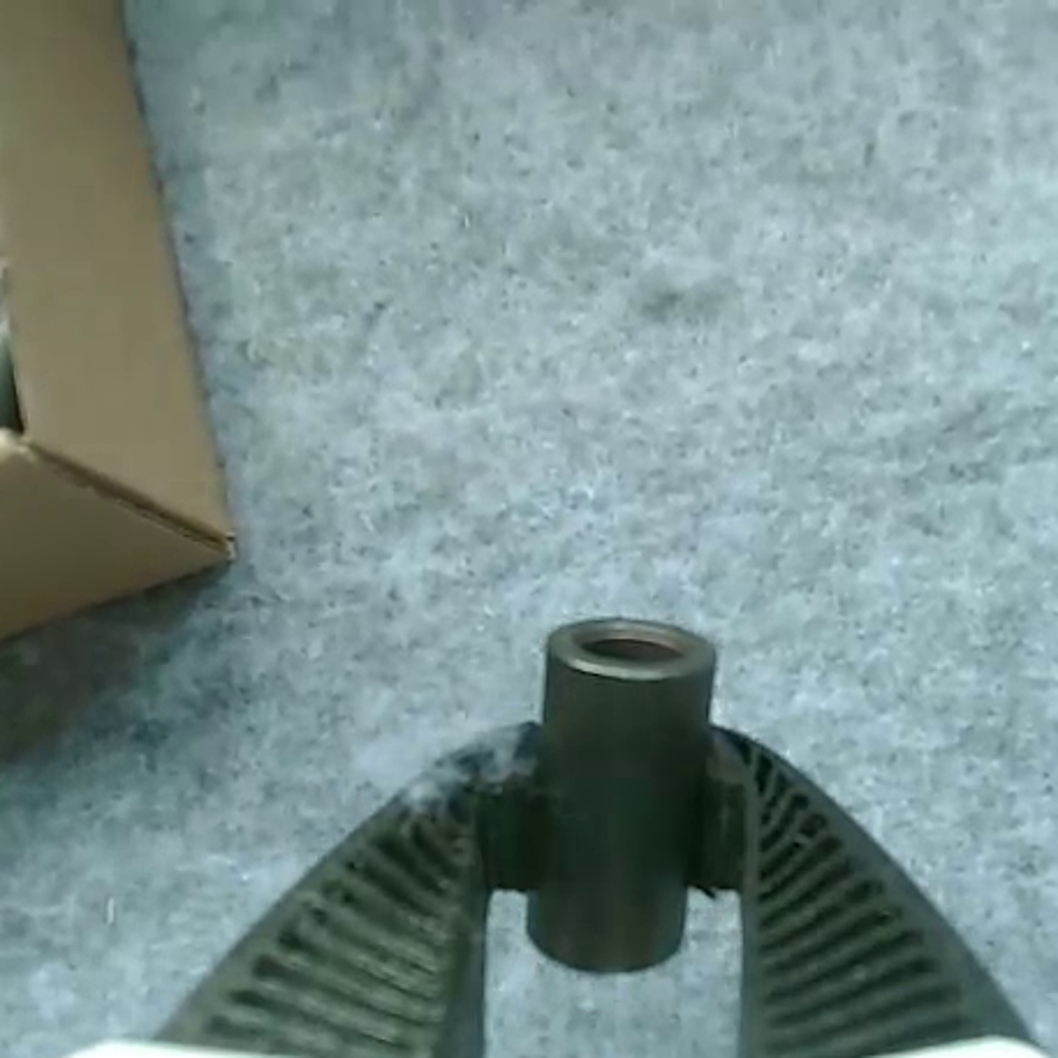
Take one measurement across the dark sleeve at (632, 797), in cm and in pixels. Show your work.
Real size ≈ 1.9 cm
Opposite edges: (540, 785), (708, 808)
Apparent size = √((708 − 540)² + (808 − 785)²) = 170 px
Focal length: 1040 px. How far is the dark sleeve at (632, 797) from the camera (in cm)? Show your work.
Depth = focal length × real size ÷ apparent size = 1040 × 1.9 ÷ 170 = 11.6 cm
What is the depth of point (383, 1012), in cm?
8.1
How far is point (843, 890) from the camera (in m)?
0.096
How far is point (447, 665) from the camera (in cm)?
16.8
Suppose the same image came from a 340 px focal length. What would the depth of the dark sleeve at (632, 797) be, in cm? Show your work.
Depth = focal length × real size ÷ apparent size = 340 × 1.9 ÷ 170 = 3.8 cm
